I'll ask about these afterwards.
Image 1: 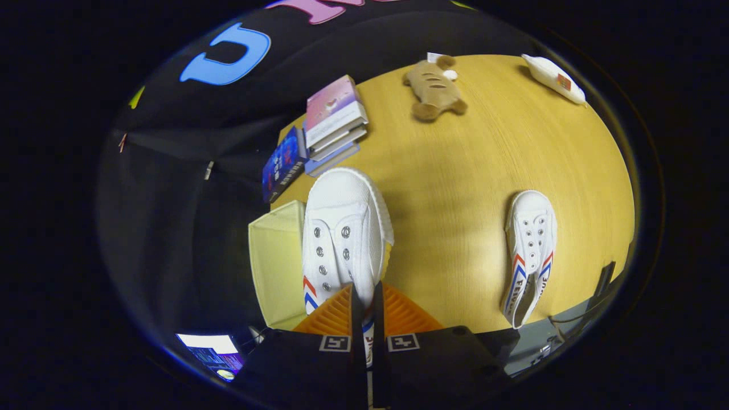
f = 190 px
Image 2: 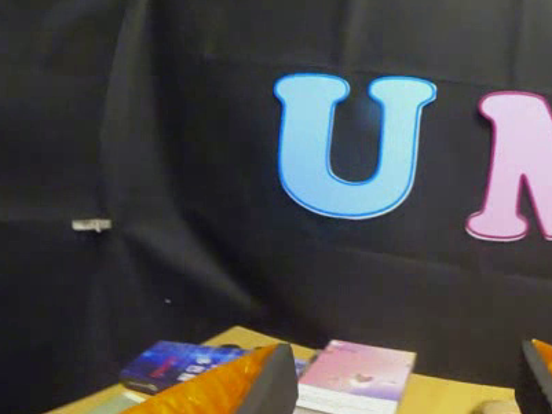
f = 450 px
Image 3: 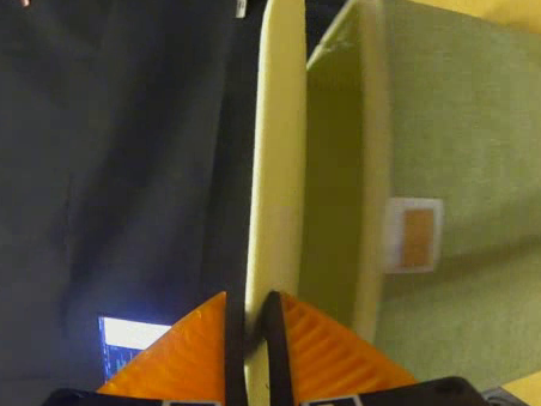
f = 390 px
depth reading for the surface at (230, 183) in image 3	1.059 metres
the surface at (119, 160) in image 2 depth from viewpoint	1.262 metres
